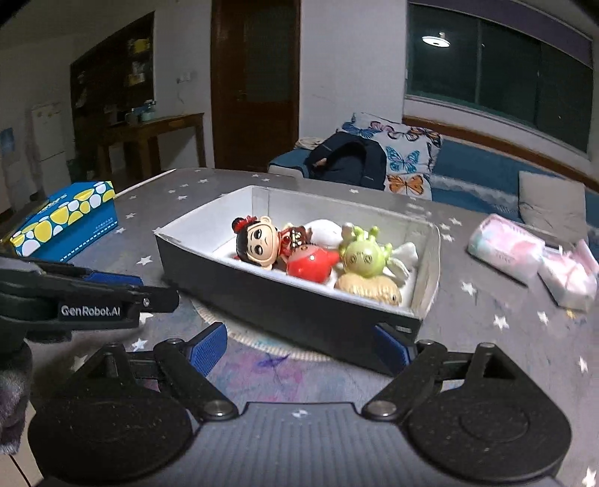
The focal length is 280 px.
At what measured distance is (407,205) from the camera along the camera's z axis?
56.5cm

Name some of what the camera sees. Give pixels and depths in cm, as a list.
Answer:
- red round toy (312, 264): 29.3 cm
- tan toy (368, 286): 26.2 cm
- green spiky toy (365, 254): 30.2 cm
- black-haired doll (258, 243): 31.9 cm
- round woven mat (247, 337): 26.3 cm

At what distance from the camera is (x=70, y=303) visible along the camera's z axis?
3.62 inches

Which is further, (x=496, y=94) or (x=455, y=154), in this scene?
(x=496, y=94)

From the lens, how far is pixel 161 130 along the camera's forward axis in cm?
194.1

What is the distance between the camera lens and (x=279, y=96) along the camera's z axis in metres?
2.215

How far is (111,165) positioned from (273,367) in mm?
4710

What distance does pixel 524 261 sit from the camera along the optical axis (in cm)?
31.5

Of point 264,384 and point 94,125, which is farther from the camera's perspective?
point 94,125

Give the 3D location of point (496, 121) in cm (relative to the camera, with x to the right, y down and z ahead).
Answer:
(172.8, -121.3, 176.3)

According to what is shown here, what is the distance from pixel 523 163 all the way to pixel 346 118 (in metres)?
1.384

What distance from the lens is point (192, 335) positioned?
0.853ft

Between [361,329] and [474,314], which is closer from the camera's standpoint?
[361,329]

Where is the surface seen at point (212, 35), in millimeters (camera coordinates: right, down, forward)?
(-793, -2034, 1832)

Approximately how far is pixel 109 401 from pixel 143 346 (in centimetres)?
22.8

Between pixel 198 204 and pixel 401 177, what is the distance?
1316 millimetres

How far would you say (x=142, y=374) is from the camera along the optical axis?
0.255 feet

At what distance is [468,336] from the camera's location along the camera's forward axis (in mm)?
256
